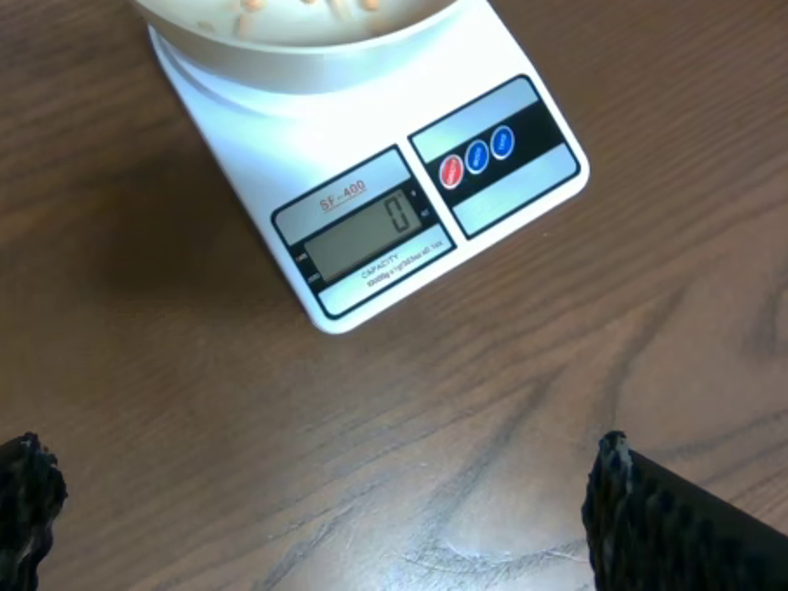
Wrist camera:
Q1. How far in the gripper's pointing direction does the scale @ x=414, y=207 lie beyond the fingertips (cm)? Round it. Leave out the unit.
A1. 17

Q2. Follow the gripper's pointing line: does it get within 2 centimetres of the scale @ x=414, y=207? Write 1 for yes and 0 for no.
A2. 0

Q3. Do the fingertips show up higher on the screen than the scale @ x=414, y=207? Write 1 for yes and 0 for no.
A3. 0

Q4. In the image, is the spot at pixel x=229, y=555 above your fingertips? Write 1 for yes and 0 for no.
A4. 0

